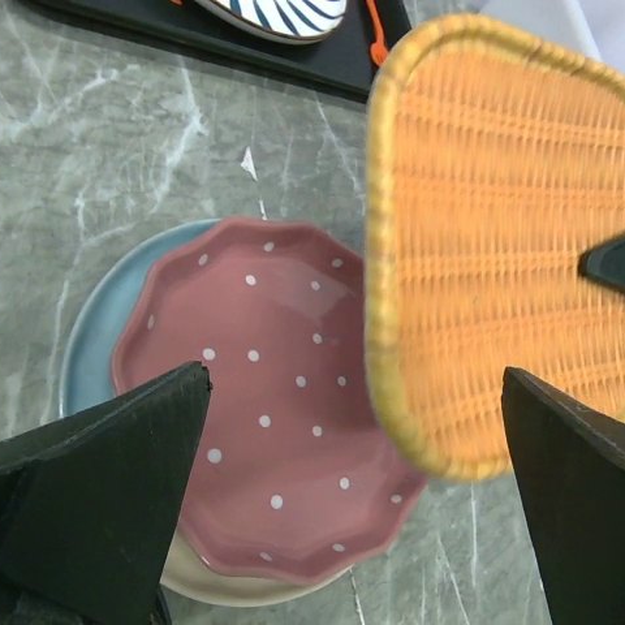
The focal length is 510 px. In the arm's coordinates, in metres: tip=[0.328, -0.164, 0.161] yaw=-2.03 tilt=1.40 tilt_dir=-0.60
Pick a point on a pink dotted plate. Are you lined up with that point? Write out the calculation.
Pink dotted plate: at (302, 491)
Where the gripper would land if lowered straight down: (173, 453)
Offset right in the picture ≈ 0.064 m
Offset up in the picture ≈ -0.013 m
Picture right, in the arm's axes = (cos(yaw), sin(yaw)) = (cos(-2.03), sin(-2.03)) = (-0.443, -0.896)
Picture up, in the arm's axes = (-sin(yaw), cos(yaw)) = (0.896, -0.443)
Move = offset right × picture right + offset up × picture up = 0.064 × (-0.443, -0.896) + (-0.013) × (0.896, -0.443) = (-0.040, -0.052) m
New position = tip + move = (0.328, -0.164) + (-0.040, -0.052) = (0.288, -0.216) m
Distance to move = √((-0.040)² + (-0.052)²) = 0.066 m
Lined up (within 0.02 m)? 0.066 ≥ 0.02, so no
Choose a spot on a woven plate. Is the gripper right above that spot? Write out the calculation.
Woven plate: at (513, 149)
Where the gripper would land if lowered straight down: (173, 453)
Offset right in the picture ≈ 0.076 m
Offset up in the picture ≈ 0.127 m
Picture right, in the arm's axes = (cos(yaw), sin(yaw)) = (cos(-2.03), sin(-2.03)) = (-0.443, -0.896)
Picture up, in the arm's axes = (-sin(yaw), cos(yaw)) = (0.896, -0.443)
Move = offset right × picture right + offset up × picture up = 0.076 × (-0.443, -0.896) + 0.127 × (0.896, -0.443) = (0.080, -0.124) m
New position = tip + move = (0.328, -0.164) + (0.080, -0.124) = (0.408, -0.288) m
Distance to move = √(0.080² + (-0.124)²) = 0.148 m
Lined up (within 0.02 m)? 0.148 ≥ 0.02, so no
